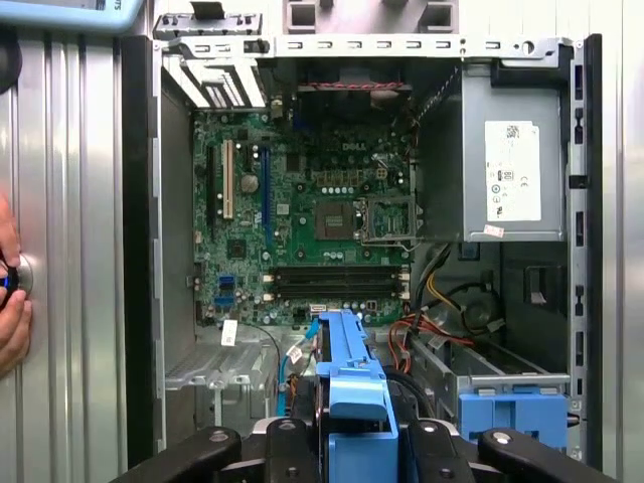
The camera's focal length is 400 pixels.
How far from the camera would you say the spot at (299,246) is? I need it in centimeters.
45.0 centimeters

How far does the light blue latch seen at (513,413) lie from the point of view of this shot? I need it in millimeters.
300 millimeters

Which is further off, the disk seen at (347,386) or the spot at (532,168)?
the spot at (532,168)

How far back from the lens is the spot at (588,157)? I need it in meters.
0.300 meters

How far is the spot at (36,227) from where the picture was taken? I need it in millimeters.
464 millimeters

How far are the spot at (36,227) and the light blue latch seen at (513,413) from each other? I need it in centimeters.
53.0 centimeters

